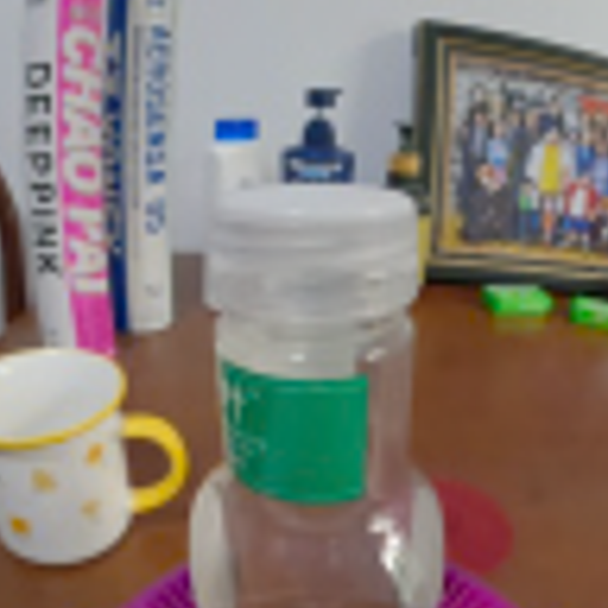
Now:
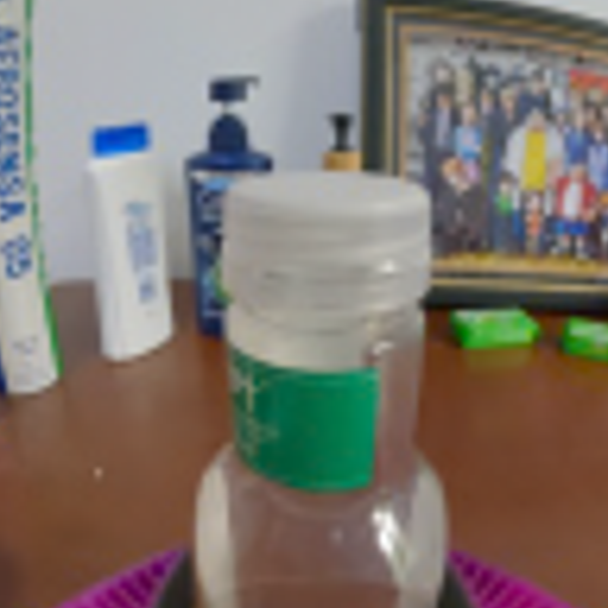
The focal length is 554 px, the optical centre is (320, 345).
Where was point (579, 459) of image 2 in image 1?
[589, 388]
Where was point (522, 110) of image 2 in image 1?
[542, 128]
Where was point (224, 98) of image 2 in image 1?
[318, 104]
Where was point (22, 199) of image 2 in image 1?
[163, 168]
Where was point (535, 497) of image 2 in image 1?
[560, 408]
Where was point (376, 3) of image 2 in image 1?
[430, 33]
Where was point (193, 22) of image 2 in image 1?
[275, 35]
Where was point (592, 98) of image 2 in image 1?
[597, 120]
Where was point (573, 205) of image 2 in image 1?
[579, 207]
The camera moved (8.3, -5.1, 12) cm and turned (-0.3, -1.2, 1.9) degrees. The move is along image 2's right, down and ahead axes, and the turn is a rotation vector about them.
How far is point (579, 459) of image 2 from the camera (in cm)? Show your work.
Match in image 1: (589, 388)
Lens distortion: too large to triangulate
Depth ≈ 35.2 cm
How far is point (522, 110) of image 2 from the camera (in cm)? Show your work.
Match in image 1: (542, 128)
Lens distortion: too large to triangulate
Depth ≈ 53.2 cm
